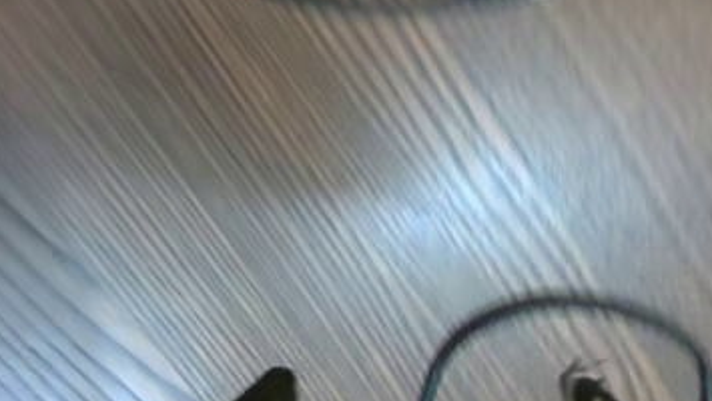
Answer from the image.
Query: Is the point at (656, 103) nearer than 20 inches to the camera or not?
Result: Yep
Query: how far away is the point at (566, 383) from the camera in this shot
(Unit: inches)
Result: ~11.0 inches
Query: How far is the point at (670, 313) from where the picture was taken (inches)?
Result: ~10.8 inches
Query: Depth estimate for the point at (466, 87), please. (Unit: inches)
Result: ~9.9 inches
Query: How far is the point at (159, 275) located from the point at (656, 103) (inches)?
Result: ~8.3 inches
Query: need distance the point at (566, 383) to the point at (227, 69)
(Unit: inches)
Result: ~7.6 inches
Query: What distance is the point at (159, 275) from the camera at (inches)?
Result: ~10.4 inches
